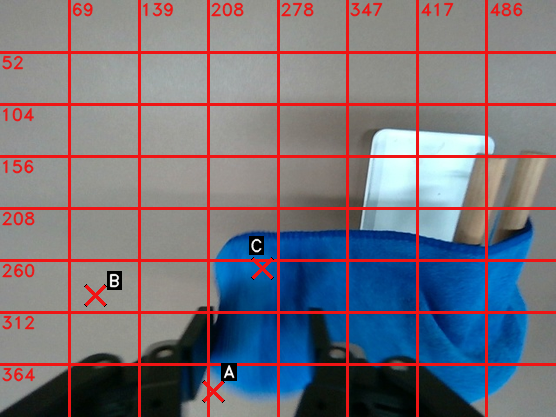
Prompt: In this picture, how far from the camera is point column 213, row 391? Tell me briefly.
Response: Point column 213, row 391 appears at a camera distance of 16.0 inches.

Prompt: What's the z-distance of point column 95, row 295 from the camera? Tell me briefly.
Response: In camera coordinates, point column 95, row 295 has a depth of 14.8 inches.

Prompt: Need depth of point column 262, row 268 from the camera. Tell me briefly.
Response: Looking through the camera, point column 262, row 268 is about 6.2 inches away.

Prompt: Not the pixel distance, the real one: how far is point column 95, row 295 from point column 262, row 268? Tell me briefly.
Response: Taking depth into account, point column 95, row 295 and point column 262, row 268 are 12.0 inches apart.

